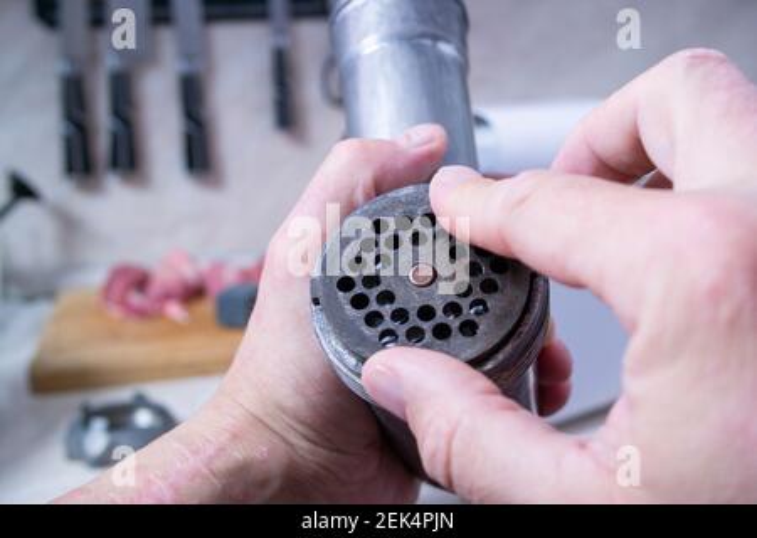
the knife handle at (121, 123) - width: 0.03 metres
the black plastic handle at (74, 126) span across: 0.03 metres
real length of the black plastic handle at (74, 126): 0.12 metres
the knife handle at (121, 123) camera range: 1.27 metres
